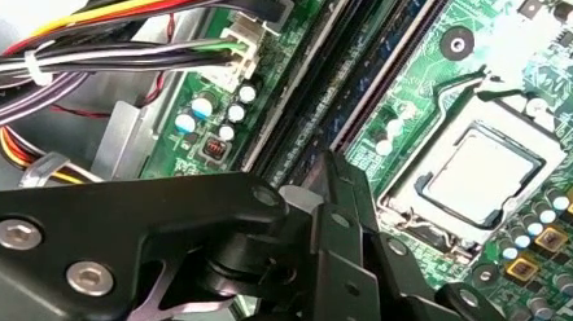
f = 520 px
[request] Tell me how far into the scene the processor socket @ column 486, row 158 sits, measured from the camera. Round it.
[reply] 20 cm
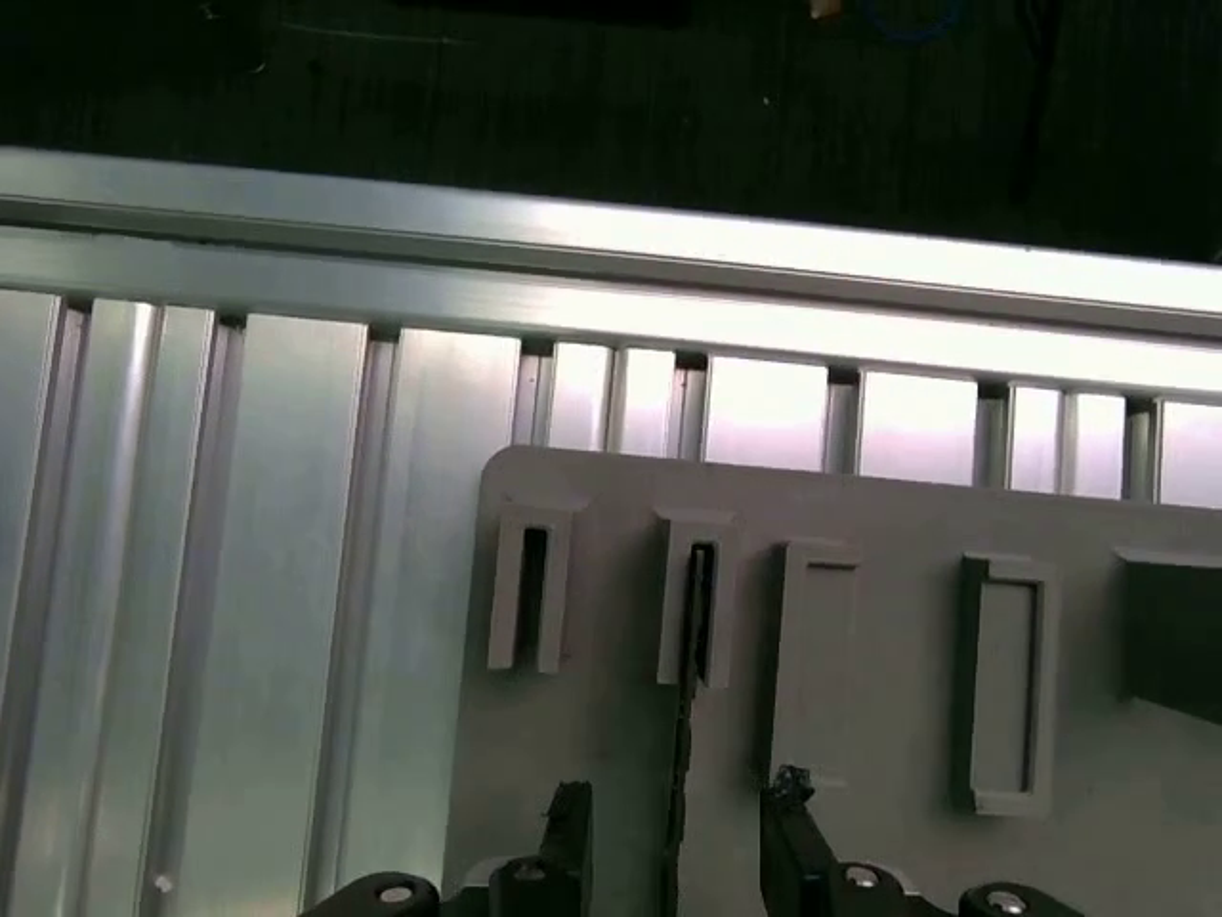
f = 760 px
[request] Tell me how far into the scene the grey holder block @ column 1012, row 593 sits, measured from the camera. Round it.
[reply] 18 cm
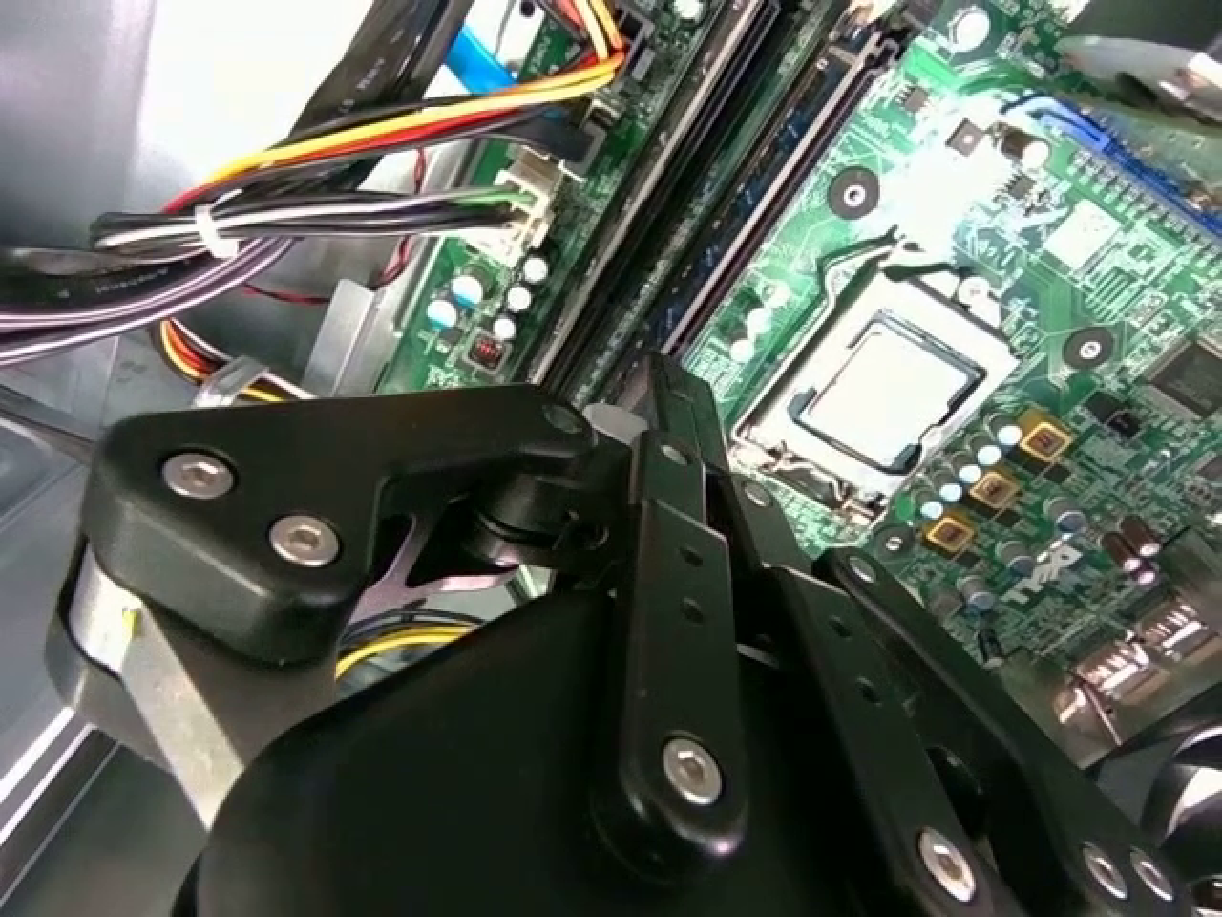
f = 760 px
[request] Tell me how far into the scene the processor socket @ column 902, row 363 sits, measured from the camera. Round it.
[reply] 19 cm
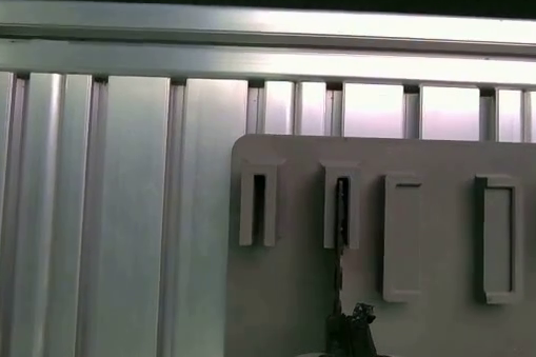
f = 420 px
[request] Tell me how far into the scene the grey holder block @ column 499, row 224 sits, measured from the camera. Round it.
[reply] 20 cm
